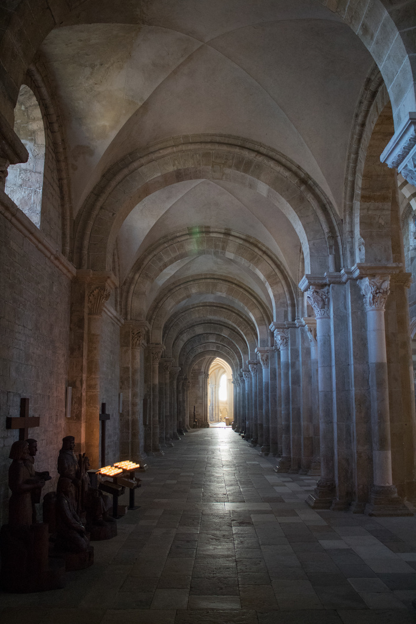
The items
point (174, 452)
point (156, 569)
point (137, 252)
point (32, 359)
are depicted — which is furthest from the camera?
point (174, 452)

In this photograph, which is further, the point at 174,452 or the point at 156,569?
the point at 174,452

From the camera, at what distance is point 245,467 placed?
15031mm

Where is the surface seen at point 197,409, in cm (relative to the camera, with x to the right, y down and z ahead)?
(-90, 863, 4519)

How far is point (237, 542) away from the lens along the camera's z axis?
6.75 metres

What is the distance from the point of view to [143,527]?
25.0 feet

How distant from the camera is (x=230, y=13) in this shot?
7656 millimetres

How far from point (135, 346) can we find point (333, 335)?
7723 mm

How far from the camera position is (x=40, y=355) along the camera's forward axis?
789 cm

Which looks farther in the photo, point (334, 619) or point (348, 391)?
point (348, 391)

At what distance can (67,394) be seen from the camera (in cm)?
931

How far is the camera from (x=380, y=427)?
8609mm

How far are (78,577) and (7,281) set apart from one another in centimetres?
362

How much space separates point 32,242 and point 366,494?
269 inches

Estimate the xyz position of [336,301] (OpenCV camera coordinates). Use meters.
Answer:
(2.39, -0.20, 9.48)

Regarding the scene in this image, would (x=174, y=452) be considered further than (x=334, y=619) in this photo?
Yes

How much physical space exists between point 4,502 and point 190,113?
7725mm

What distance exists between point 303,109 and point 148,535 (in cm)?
762

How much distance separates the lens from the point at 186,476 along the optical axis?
13.1m

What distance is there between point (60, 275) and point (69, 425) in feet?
9.03

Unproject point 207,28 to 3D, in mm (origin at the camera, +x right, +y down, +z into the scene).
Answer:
(-5, -4454, 7992)

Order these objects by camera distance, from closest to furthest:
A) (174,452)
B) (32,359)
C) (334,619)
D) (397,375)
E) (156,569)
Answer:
1. (334,619)
2. (156,569)
3. (32,359)
4. (397,375)
5. (174,452)

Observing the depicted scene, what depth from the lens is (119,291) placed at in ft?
50.0
